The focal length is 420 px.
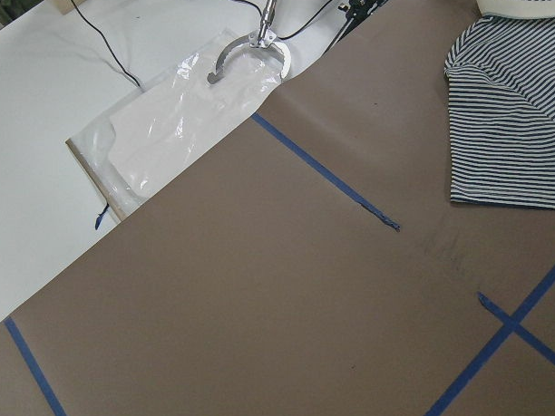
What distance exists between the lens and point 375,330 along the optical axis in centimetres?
43.9

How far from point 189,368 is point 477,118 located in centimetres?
45.6

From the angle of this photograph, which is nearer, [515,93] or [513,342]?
[513,342]

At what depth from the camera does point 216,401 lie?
0.432m

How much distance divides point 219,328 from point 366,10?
23.26 inches

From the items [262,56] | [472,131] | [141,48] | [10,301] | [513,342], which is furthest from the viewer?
[141,48]

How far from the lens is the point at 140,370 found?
1.501ft

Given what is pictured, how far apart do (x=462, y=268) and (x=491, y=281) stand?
31 millimetres

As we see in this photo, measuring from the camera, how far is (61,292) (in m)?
0.512

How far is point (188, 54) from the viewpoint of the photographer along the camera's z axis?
809 millimetres

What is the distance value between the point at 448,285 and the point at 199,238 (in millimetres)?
290

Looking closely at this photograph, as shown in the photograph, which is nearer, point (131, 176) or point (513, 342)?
point (513, 342)

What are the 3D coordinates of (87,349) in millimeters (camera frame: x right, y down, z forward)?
(-216, 161, 477)

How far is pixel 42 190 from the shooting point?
71.8cm

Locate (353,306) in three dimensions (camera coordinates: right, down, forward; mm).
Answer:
(81, 106, 453)

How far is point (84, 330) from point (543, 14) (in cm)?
72.1

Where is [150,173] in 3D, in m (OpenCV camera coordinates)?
(-0.209, -0.057, 0.694)

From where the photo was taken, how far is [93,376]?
462 millimetres

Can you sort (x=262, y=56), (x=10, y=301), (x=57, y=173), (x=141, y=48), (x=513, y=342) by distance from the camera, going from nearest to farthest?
(x=513, y=342) < (x=10, y=301) < (x=57, y=173) < (x=262, y=56) < (x=141, y=48)

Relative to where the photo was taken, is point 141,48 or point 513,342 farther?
point 141,48

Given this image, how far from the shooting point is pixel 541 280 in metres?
0.435

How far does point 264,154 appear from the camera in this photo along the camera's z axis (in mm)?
556

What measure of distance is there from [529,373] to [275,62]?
0.608m
